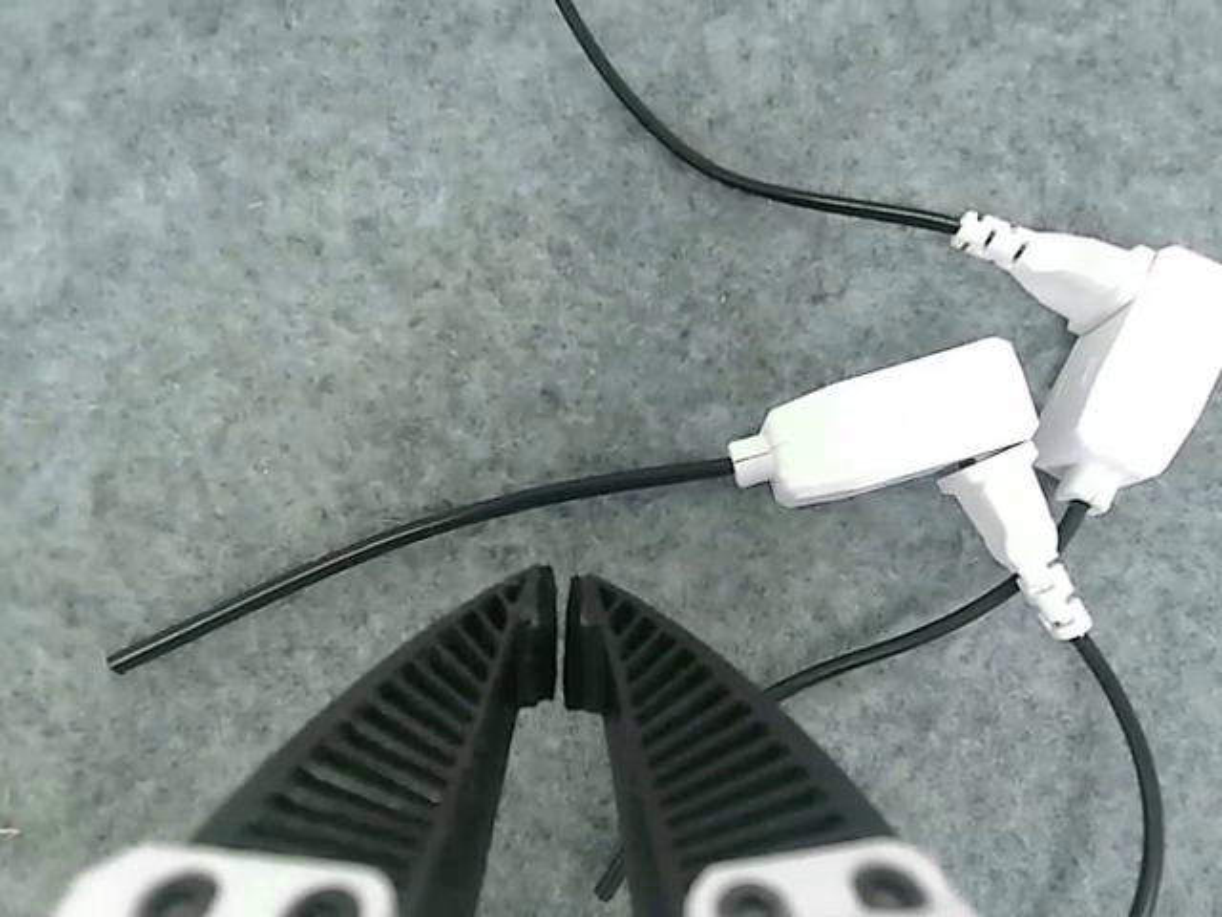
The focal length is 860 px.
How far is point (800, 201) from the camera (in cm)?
19.3
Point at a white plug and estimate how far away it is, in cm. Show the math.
Position in the image: (1142, 306)
Endpoints: (1058, 497), (1098, 242)
Size in pixels = √((1098 - 1058)² + (497 - 242)²) = 258 px
Physical size ≈ 5.1 cm
Distance = focal length × physical size / size in pixels = 860 × 5.1 / 258 = 17.0 cm
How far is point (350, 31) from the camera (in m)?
0.196
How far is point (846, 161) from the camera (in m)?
0.198
